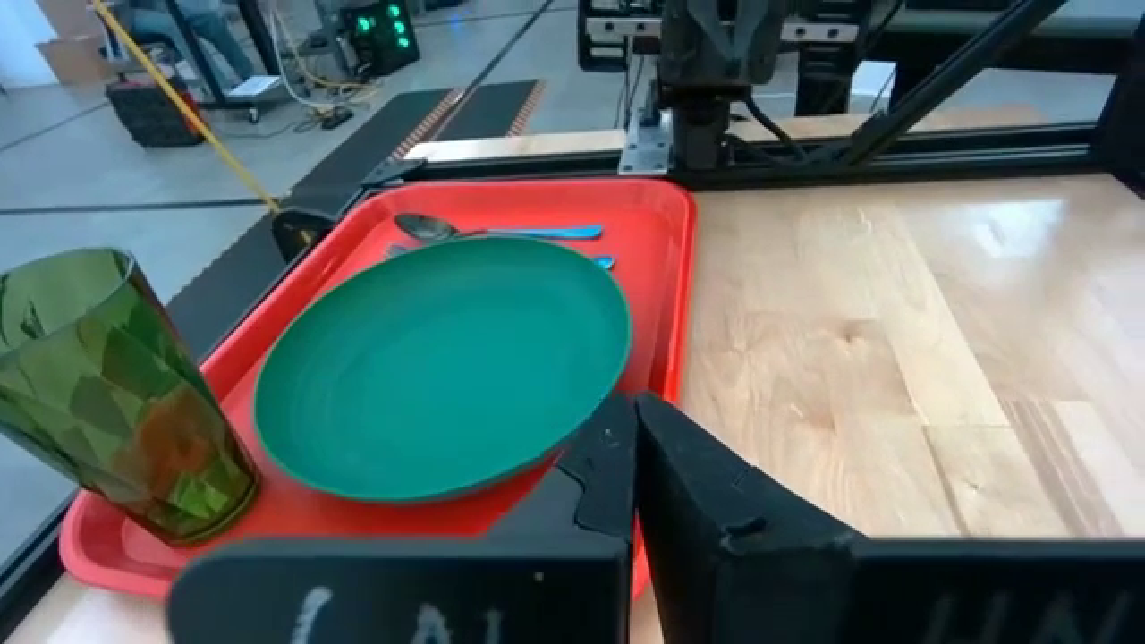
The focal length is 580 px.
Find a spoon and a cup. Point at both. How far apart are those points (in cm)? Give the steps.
Spoon: at (423, 226), depth: about 56.6 cm
Cup: at (110, 408), depth: about 26.8 cm
Gap across the image: about 15.3 cm
Depth gap = 56.6 - 26.8 = 29.8 cm
Total distance = sqrt(gap across the image^2 + depth gap^2) = sqrt(15.3^2 + 29.8^2) = 33.5 cm
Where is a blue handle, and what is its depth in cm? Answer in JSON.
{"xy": [585, 231], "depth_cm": 55.0}
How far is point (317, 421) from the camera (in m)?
0.381
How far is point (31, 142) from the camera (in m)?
4.570
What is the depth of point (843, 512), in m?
0.298
